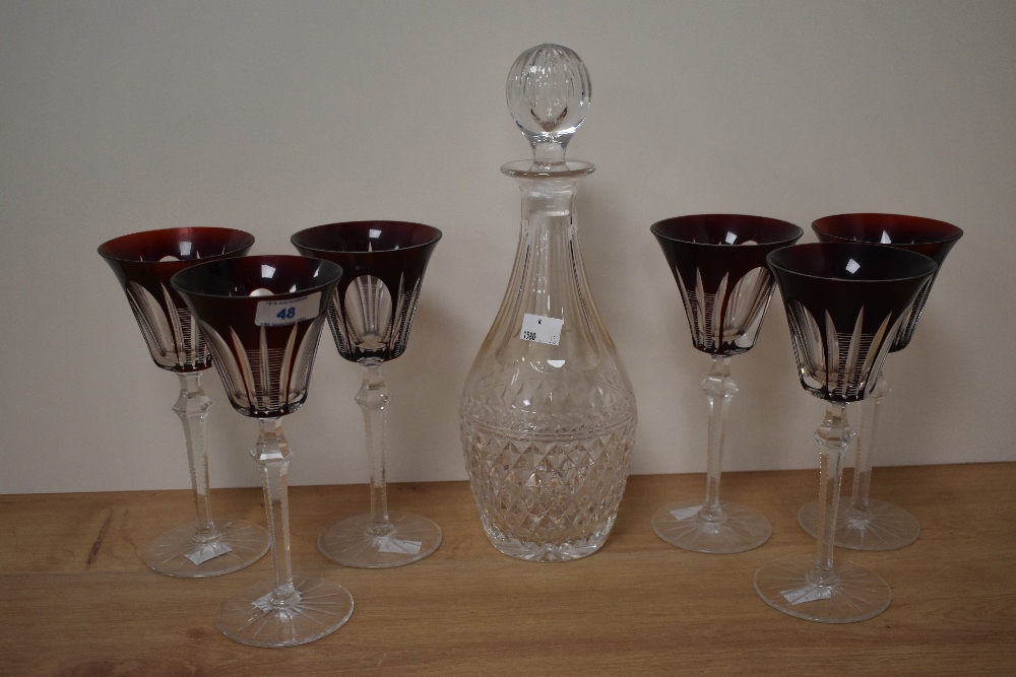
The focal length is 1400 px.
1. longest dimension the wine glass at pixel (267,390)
~213 mm.
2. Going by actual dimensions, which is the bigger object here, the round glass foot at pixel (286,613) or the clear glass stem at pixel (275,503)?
The clear glass stem.
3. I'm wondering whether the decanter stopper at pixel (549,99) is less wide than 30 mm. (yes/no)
No.
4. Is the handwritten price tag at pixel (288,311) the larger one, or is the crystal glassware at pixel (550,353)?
The crystal glassware.
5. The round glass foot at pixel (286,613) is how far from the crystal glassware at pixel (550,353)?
~217 mm.
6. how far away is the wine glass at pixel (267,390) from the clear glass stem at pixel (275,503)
~75 mm.
